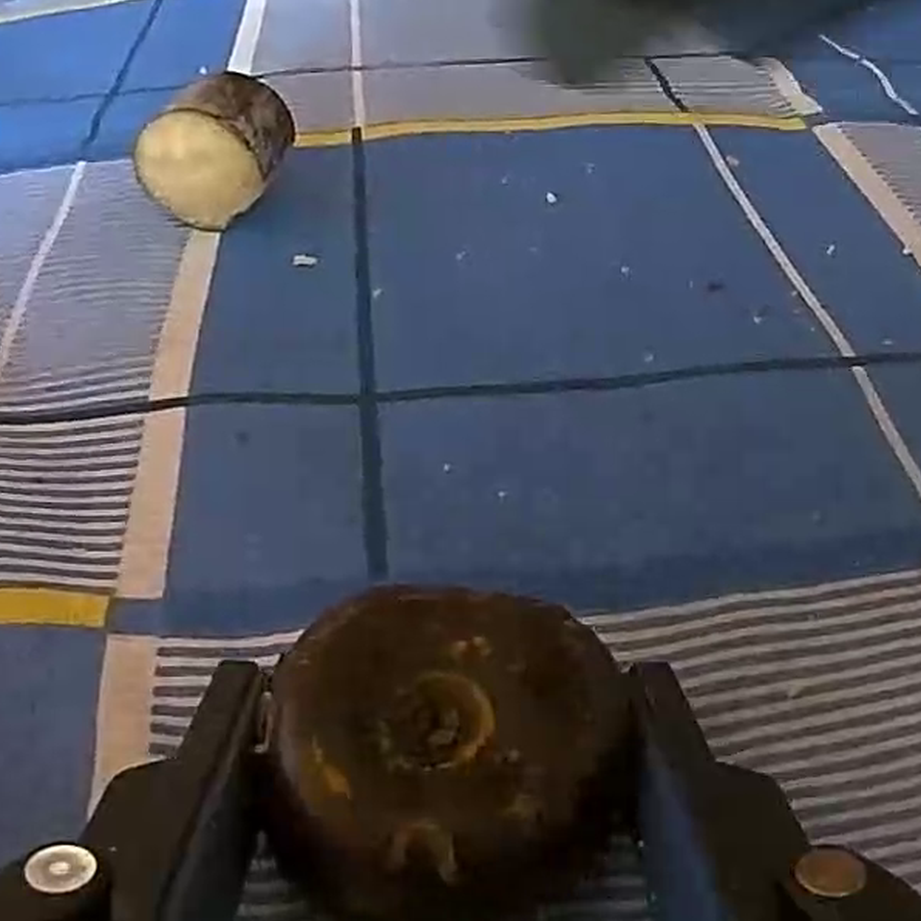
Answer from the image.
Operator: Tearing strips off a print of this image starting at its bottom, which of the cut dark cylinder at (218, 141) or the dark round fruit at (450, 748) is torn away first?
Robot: the dark round fruit
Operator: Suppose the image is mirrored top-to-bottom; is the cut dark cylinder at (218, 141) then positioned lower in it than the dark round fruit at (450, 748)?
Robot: yes
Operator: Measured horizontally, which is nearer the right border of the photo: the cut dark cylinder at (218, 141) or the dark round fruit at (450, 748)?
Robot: the dark round fruit
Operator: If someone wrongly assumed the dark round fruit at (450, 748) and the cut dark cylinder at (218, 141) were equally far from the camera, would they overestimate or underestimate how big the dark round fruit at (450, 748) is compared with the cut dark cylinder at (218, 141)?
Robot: overestimate
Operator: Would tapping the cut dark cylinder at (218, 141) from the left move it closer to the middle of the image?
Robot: yes
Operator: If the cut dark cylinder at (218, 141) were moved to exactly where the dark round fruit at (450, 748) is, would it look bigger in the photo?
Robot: yes
